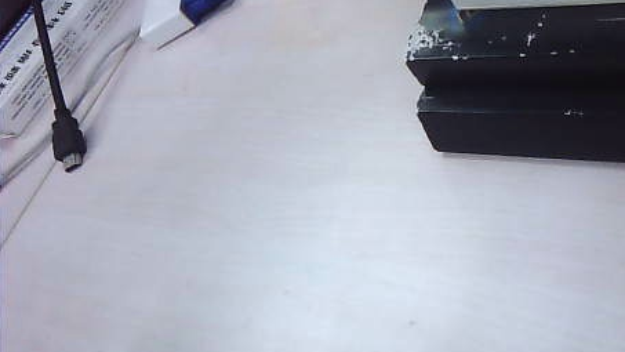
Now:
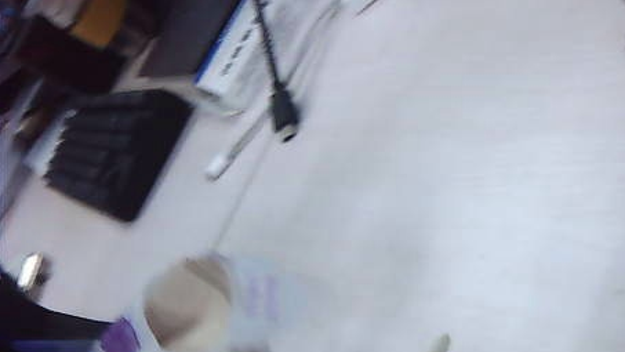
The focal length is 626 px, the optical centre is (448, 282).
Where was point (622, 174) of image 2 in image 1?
[412, 221]
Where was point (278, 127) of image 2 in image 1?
[58, 157]
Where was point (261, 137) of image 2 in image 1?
[39, 164]
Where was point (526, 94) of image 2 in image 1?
[328, 145]
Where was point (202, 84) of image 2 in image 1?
out of view
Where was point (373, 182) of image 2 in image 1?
[171, 219]
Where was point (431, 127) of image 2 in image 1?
[234, 168]
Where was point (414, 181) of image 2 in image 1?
[216, 219]
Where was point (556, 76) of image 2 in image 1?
[356, 131]
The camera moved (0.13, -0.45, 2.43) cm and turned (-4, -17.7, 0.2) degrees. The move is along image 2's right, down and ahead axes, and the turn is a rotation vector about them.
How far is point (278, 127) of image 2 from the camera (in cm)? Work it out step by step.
Same point in image 1: (58, 157)
Lens distortion: small
Without the rotation = (58, 157) rotated by (4, 17.7, -0.2) degrees = (285, 130)
Disparity in x = 285 − 278 = 7 px, too small to triangulate
Estimated depth ≈ 46.6 cm
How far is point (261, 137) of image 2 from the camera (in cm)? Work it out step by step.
Same point in image 1: (39, 164)
Lens distortion: small
Without the rotation = (39, 164) rotated by (4, 17.7, -0.2) degrees = (271, 138)
Disparity in x = 271 − 261 = 10 px
Pixels from centre = 271 − 448 = -177 px
Depth = (focal length × move right − pixels from centre × move ahead) ÷ disparity = (626 × 0.13 − (-177) × 2.43) ÷ 10 = (81.38 − (-430.11)) ÷ 10 = 511.49 ÷ 10 = 51.1 cm
